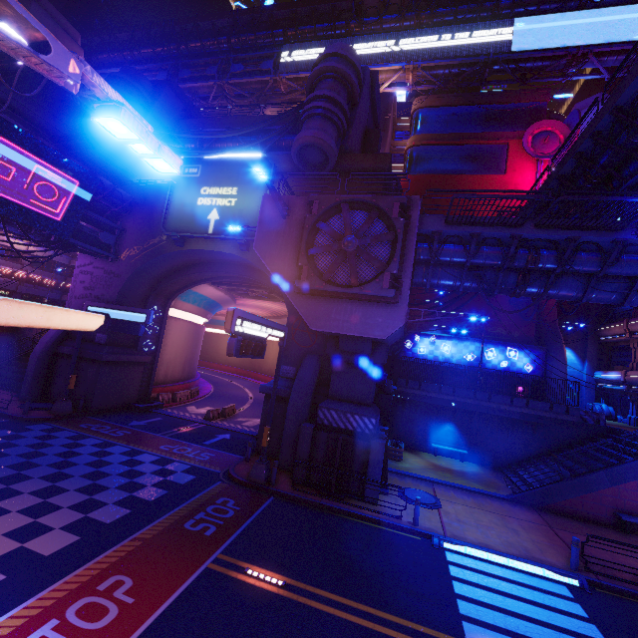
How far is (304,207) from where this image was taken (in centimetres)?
1473

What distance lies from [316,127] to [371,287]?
10.8 metres

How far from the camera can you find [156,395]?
28.0 meters

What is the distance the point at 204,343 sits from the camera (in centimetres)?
6944

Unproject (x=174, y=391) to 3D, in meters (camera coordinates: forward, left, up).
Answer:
(30.84, 13.93, -6.99)

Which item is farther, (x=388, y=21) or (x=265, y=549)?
(x=388, y=21)

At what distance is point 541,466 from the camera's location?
20.5m

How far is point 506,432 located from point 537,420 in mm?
2239

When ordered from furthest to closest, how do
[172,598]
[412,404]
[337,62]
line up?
[412,404] → [337,62] → [172,598]

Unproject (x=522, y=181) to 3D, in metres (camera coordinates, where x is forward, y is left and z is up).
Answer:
(32.28, -20.63, 13.87)

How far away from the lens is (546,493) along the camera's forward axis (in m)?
16.7

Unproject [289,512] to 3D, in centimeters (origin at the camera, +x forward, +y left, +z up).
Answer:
(1263, 116, -768)

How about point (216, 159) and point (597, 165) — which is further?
point (216, 159)

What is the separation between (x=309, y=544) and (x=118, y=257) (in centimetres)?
2269

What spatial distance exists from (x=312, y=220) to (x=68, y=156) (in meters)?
15.8

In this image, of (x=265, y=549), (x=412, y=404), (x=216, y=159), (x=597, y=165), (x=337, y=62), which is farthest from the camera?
(x=412, y=404)

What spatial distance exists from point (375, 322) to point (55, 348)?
23050 millimetres

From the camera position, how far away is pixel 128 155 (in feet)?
59.9

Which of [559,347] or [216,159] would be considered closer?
[216,159]

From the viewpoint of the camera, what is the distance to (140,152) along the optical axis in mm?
2707

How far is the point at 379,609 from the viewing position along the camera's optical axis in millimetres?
8359

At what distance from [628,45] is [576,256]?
3452cm

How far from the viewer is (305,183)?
2061 centimetres
